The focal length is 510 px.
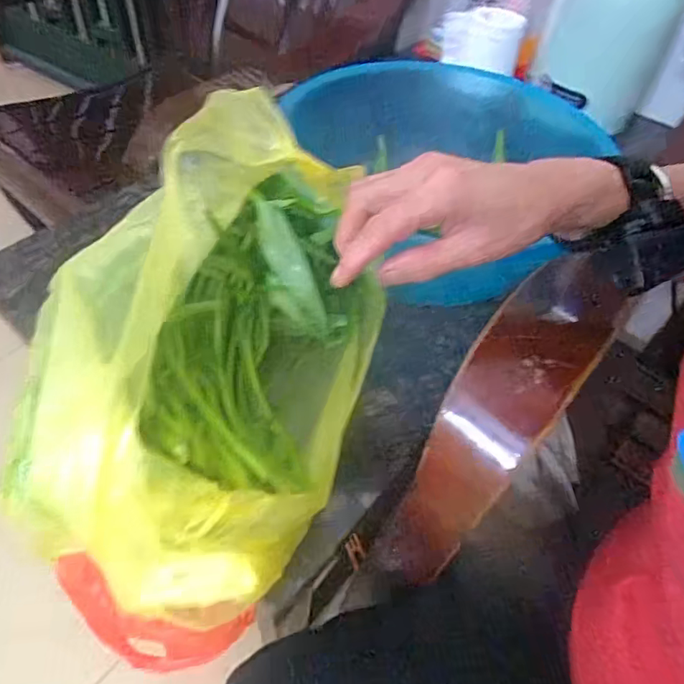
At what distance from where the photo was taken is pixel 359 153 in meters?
0.602

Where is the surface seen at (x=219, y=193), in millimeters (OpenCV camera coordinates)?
(-88, -106, 347)

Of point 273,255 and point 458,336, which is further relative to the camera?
point 458,336

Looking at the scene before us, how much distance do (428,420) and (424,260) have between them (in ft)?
0.568

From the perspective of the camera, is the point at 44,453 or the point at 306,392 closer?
the point at 44,453

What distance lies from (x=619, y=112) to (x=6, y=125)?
3.637ft

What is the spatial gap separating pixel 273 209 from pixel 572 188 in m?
0.192

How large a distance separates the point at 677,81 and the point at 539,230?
532 millimetres

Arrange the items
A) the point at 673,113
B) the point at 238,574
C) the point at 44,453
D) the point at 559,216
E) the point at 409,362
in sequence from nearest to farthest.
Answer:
the point at 238,574 < the point at 44,453 < the point at 559,216 < the point at 409,362 < the point at 673,113

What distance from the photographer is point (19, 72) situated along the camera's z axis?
1.692m

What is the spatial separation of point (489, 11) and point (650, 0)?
0.214m

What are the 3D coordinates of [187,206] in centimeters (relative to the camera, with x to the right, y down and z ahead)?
(-10.7, -9.4, 33.3)

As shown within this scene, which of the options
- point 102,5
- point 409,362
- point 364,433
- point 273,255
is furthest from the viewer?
point 102,5

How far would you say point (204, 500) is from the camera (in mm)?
285

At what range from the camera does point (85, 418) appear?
267 mm

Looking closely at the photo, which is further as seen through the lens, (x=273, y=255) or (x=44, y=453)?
(x=273, y=255)

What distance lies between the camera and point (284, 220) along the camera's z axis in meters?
0.365

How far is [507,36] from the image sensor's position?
0.740 m

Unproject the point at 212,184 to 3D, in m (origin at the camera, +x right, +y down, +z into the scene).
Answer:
(-0.092, -0.111, 0.342)

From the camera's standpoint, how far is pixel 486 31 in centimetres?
74.5

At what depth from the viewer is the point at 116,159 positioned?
93.2cm

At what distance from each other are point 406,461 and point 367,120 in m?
0.391

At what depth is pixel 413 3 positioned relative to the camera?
808 millimetres
